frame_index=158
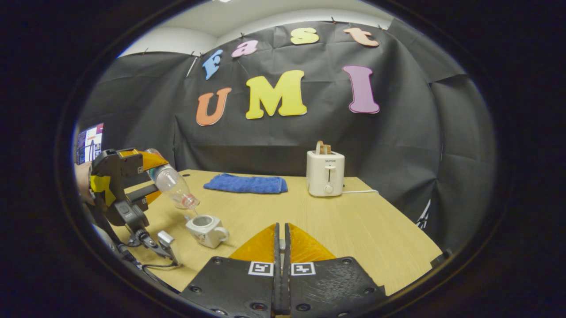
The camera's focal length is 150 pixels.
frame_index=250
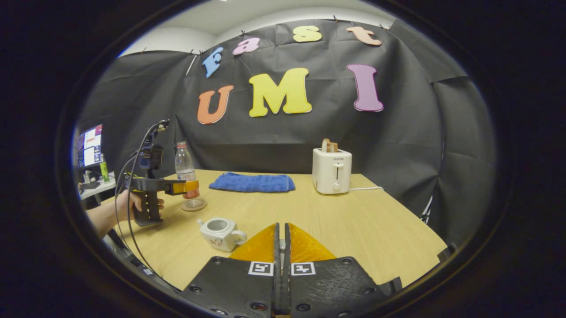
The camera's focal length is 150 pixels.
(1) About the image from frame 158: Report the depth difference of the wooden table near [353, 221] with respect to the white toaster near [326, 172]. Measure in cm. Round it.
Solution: approx. -15 cm
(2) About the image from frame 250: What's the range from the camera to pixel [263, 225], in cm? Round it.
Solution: approx. 33 cm
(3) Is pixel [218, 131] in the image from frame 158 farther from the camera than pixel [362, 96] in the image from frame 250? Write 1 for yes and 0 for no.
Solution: 1
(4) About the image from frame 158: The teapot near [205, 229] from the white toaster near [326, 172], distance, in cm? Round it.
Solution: approx. 40 cm
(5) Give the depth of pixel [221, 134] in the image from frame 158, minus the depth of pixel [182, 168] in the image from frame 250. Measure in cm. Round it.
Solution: 54 cm
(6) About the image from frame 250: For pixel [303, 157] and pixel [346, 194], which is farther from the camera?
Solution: pixel [303, 157]
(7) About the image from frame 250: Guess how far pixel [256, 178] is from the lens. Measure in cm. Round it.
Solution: approx. 66 cm
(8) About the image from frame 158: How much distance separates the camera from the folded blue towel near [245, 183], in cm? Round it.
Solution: approx. 61 cm
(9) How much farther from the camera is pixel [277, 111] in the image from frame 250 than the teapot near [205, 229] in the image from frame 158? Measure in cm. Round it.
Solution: 52 cm
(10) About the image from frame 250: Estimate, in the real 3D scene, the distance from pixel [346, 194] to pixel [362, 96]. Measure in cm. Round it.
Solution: approx. 53 cm
